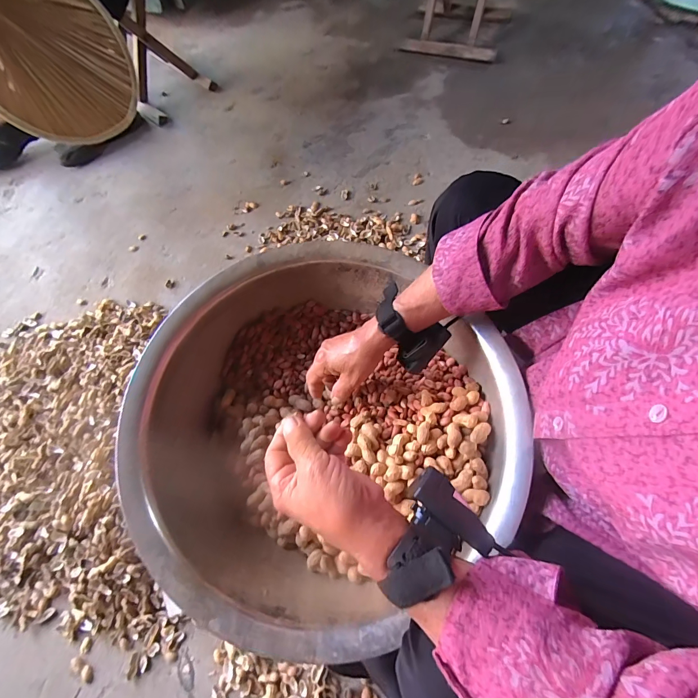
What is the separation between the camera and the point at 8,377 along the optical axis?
744mm

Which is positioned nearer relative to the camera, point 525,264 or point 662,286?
point 662,286

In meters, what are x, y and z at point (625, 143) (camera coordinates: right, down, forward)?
(0.189, -0.140, 0.243)

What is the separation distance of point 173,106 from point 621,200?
120.9cm

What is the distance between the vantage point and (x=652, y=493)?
0.228m

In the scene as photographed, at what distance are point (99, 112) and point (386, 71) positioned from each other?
703mm

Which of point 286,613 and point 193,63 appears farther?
point 193,63

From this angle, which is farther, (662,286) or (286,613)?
(286,613)

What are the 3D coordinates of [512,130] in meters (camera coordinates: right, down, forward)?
(0.391, -0.523, 0.848)

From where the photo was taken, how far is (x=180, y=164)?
0.971 meters

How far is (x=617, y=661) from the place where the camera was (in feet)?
0.663

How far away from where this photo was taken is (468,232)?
0.355m

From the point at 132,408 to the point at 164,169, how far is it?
0.833 meters

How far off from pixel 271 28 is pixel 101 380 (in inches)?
42.16

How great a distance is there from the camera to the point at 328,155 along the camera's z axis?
92.4 centimetres

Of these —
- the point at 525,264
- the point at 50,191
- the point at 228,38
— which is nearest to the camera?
the point at 525,264

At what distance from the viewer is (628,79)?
0.831 m

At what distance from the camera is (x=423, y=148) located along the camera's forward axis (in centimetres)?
87.6

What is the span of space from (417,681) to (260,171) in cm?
102.7

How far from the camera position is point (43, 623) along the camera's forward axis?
600 millimetres

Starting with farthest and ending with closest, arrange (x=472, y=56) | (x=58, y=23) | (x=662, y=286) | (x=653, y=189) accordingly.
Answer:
(x=472, y=56)
(x=58, y=23)
(x=662, y=286)
(x=653, y=189)

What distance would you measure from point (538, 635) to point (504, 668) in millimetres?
28

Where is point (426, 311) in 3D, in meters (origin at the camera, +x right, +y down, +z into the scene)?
(0.085, -0.042, 0.390)
